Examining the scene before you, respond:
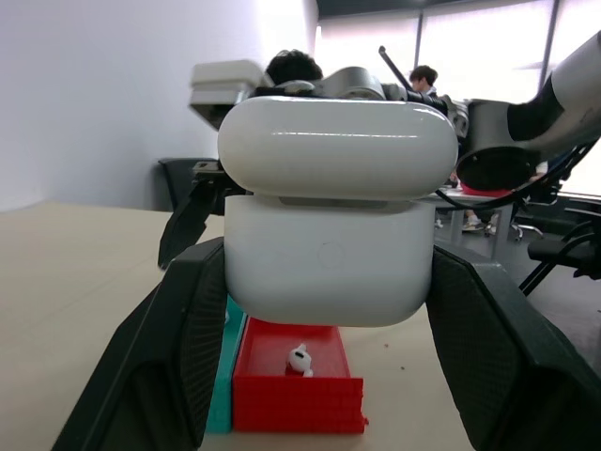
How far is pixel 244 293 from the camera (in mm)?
88

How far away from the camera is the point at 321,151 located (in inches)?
3.05

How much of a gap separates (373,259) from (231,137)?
0.136 feet

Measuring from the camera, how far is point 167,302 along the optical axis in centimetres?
6.6

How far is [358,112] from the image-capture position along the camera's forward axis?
0.254 feet

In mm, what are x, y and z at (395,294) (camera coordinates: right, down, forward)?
(22, 15, 83)

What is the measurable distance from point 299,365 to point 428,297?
209 millimetres

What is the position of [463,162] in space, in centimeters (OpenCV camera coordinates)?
(14.3, -5.8, 31.9)

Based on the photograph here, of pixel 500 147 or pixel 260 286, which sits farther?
pixel 500 147

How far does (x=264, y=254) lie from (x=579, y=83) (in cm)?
30.6

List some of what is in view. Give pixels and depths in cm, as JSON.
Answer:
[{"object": "case", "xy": [330, 254], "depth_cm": 8.5}]

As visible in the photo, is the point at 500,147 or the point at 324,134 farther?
the point at 500,147

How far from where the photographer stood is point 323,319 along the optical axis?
3.46 inches

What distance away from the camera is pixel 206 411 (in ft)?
0.24

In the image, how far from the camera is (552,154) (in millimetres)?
307

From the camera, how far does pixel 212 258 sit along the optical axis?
0.08m

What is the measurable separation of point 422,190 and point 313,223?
25 mm

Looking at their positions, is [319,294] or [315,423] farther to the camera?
[315,423]
